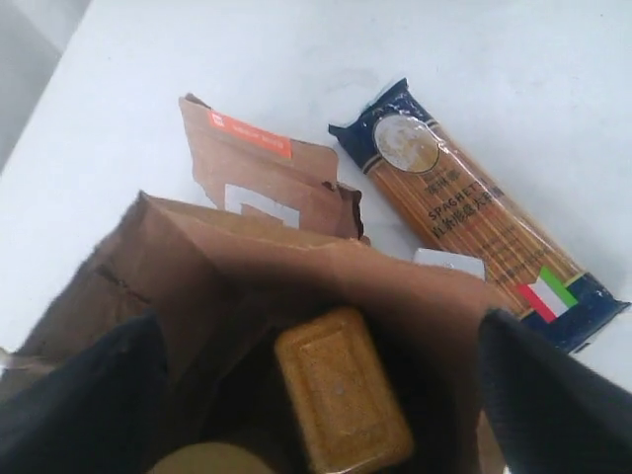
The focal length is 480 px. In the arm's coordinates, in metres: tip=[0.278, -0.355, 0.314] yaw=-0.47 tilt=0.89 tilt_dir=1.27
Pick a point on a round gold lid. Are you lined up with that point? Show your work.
Round gold lid: pixel (208, 459)
Spot straight below the gripper: (377, 420)
Gap right in the picture: about -0.084 m
Gap up in the picture: about -0.017 m
Picture right, in the arm's axes = (cos(yaw), sin(yaw)) = (cos(-0.47), sin(-0.47)) = (0.892, -0.453)
Picture up, in the arm's axes = (-sin(yaw), cos(yaw)) = (0.453, 0.892)
Move = gap right * picture right + gap up * picture up = -0.084 * (0.892, -0.453) + (-0.017) * (0.453, 0.892) = (-0.083, 0.023) m
New position = tip + move = (0.278, -0.355) + (-0.083, 0.023) = (0.195, -0.332) m
Length of the move = sqrt((-0.083)^2 + 0.023^2) = 0.086 m
Lined up (within 0.02 m)? 0.086 >= 0.02, so no
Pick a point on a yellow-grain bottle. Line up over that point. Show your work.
Yellow-grain bottle: pixel (341, 390)
Spot straight below the gripper: (377, 420)
Gap right in the picture: about -0.018 m
Gap up in the picture: about 0.015 m
Picture right, in the arm's axes = (cos(yaw), sin(yaw)) = (cos(-0.47), sin(-0.47)) = (0.892, -0.453)
Picture up, in the arm's axes = (-sin(yaw), cos(yaw)) = (0.453, 0.892)
Move = gap right * picture right + gap up * picture up = -0.018 * (0.892, -0.453) + 0.015 * (0.453, 0.892) = (-0.009, 0.022) m
New position = tip + move = (0.278, -0.355) + (-0.009, 0.022) = (0.269, -0.333) m
Length of the move = sqrt((-0.009)^2 + 0.022^2) = 0.024 m
Lined up before the move (within 0.02 m)? 0.024 >= 0.02, so no
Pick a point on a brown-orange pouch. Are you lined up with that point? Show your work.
Brown-orange pouch: pixel (268, 182)
Spot straight below the gripper: (377, 420)
Gap right in the picture: about -0.069 m
Gap up in the picture: about 0.160 m
Picture right, in the arm's axes = (cos(yaw), sin(yaw)) = (cos(-0.47), sin(-0.47)) = (0.892, -0.453)
Picture up, in the arm's axes = (-sin(yaw), cos(yaw)) = (0.453, 0.892)
Move = gap right * picture right + gap up * picture up = -0.069 * (0.892, -0.453) + 0.160 * (0.453, 0.892) = (0.011, 0.174) m
New position = tip + move = (0.278, -0.355) + (0.011, 0.174) = (0.289, -0.181) m
Length of the move = sqrt(0.011^2 + 0.174^2) = 0.174 m
Lined up (within 0.02 m)? 0.174 >= 0.02, so no
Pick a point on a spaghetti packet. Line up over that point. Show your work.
Spaghetti packet: pixel (474, 211)
Spot straight below the gripper: (377, 420)
Gap right in the picture: about 0.083 m
Gap up in the picture: about 0.179 m
Picture right, in the arm's axes = (cos(yaw), sin(yaw)) = (cos(-0.47), sin(-0.47)) = (0.892, -0.453)
Picture up, in the arm's axes = (-sin(yaw), cos(yaw)) = (0.453, 0.892)
Move = gap right * picture right + gap up * picture up = 0.083 * (0.892, -0.453) + 0.179 * (0.453, 0.892) = (0.155, 0.122) m
New position = tip + move = (0.278, -0.355) + (0.155, 0.122) = (0.433, -0.233) m
Length of the move = sqrt(0.155^2 + 0.122^2) = 0.197 m
Lined up before the move (within 0.02 m)? 0.197 >= 0.02, so no
